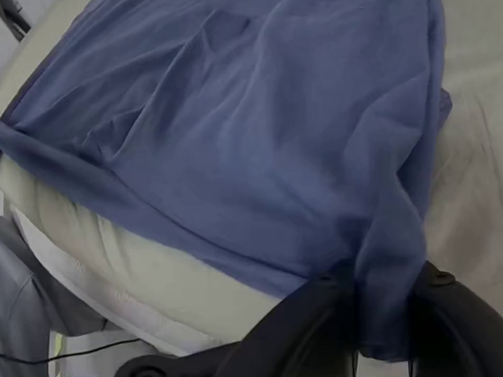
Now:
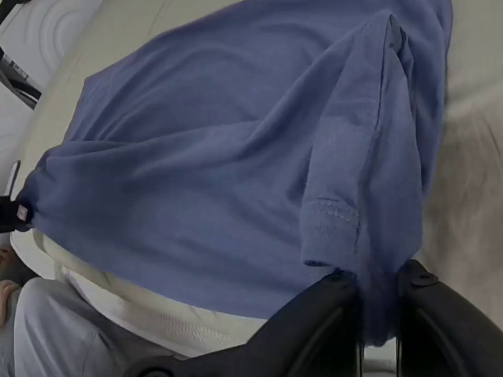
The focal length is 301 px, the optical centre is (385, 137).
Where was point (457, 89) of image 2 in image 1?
[452, 62]
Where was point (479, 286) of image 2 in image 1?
hidden
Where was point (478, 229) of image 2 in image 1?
[453, 221]
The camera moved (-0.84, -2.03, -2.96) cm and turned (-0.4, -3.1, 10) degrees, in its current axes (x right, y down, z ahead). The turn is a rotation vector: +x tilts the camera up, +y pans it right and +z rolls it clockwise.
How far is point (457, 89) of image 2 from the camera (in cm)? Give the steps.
Same point in image 1: (452, 62)
Lens distortion: small
Corrected for the turn = (452, 62) rotated by (0.4, 3.1, -10) degrees = (455, 47)
Shift in y = 47 - 89 = -42 px
Pixels from centre = 47 - 137 = -90 px
Depth = (focal length * move down - pixels from centre * move ahead) / shift = (301 * (-2.03) - (-90) * (-2.96)) / (-42) = (-611.03 - 266.4) / (-42) = -877.43 / (-42) = 20.9 cm
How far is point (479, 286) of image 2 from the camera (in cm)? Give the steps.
Same point in image 1: hidden, so can't triangulate
Depth ~ 13.8 cm
